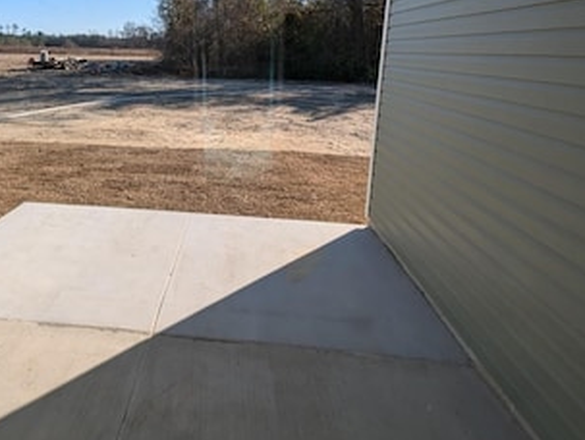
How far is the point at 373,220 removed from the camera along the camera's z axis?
4125 millimetres

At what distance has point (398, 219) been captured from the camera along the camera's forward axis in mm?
3602

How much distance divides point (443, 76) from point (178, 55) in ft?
37.8

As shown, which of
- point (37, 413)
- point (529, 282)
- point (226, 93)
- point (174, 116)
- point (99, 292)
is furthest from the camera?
point (226, 93)

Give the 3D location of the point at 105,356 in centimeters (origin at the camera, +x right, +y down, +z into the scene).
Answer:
(-94, 64, 222)

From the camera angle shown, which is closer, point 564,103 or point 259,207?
point 564,103

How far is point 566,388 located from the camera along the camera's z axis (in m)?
2.05

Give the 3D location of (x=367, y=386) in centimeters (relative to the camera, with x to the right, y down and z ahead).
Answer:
(28, 70, 236)

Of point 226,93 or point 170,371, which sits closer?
point 170,371

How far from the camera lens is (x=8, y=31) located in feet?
47.0

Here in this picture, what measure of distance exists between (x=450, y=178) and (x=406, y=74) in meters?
0.99

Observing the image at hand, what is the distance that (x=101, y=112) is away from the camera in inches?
321

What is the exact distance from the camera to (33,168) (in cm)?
494

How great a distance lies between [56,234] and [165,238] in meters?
0.86

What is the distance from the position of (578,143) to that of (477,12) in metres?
1.00

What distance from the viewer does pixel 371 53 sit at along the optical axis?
12395 mm

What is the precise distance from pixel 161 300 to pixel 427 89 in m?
2.17

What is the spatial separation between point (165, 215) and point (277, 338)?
1815mm

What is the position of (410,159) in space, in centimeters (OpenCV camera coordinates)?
(77, -48, 337)

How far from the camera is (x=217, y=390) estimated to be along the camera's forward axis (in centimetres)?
216

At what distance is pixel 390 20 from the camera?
367 centimetres

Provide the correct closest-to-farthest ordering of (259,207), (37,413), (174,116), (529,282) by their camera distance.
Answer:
1. (37,413)
2. (529,282)
3. (259,207)
4. (174,116)

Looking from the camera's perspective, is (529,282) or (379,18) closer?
(529,282)
